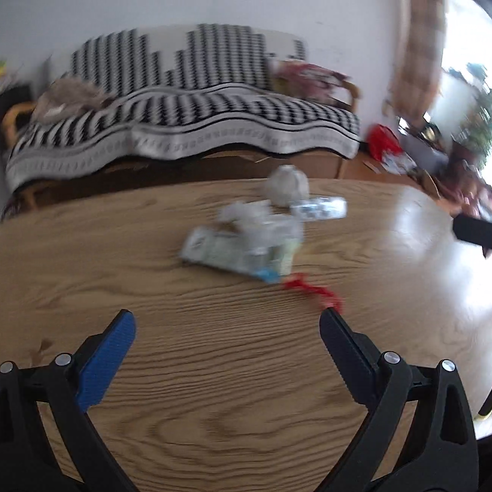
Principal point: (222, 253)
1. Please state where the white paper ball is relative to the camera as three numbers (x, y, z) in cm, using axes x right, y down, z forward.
9.4, -9.2, 34.4
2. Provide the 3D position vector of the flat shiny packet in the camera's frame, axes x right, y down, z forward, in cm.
14.4, -5.6, 33.6
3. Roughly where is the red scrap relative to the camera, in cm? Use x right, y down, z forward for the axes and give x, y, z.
8.3, 4.2, 25.5
